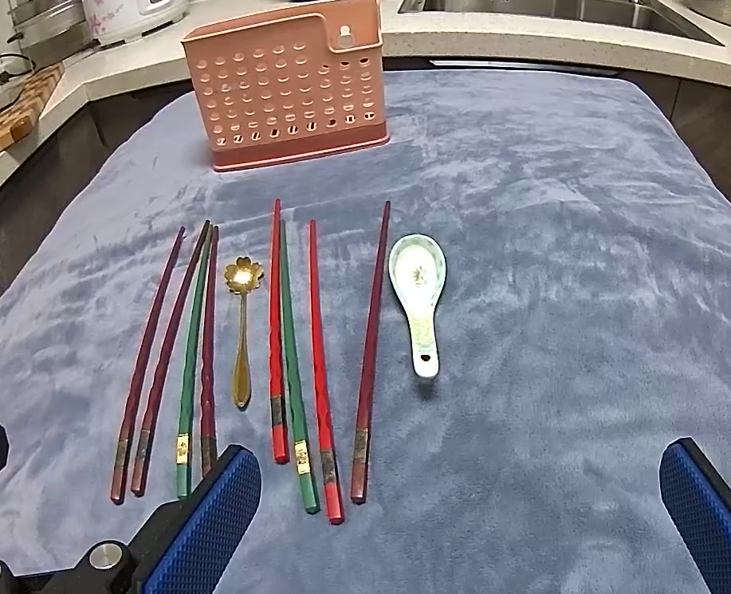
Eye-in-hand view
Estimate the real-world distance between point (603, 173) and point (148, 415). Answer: approximately 40.9 centimeters
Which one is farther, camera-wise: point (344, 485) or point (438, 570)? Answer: point (344, 485)
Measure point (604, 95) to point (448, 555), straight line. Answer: approximately 56.6 centimeters
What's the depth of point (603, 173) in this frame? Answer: approximately 39.6 centimeters
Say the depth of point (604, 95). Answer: approximately 53.6 centimeters
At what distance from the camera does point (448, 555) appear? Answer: approximately 20.6 centimeters
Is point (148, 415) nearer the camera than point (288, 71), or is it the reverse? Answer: point (148, 415)
